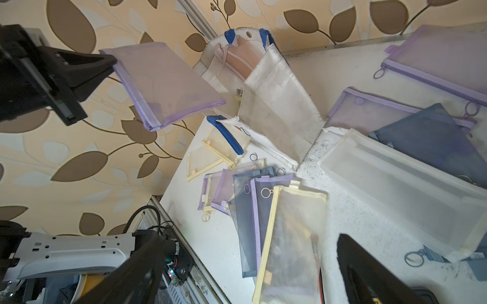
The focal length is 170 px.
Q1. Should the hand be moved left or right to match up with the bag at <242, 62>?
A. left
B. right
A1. A

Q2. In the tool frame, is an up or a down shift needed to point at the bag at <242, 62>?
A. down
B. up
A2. B

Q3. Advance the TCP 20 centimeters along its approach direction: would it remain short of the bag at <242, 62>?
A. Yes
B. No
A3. A

